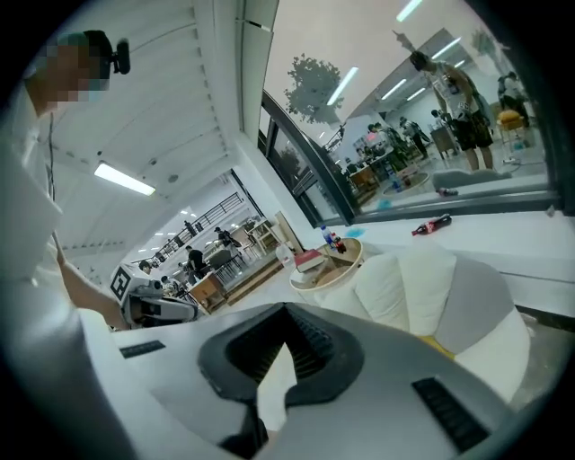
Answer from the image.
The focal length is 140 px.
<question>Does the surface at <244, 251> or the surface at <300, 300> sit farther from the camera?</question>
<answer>surface at <244, 251></answer>
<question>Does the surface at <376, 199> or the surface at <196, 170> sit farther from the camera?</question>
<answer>surface at <196, 170></answer>
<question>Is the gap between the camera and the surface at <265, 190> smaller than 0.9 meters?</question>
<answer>no</answer>
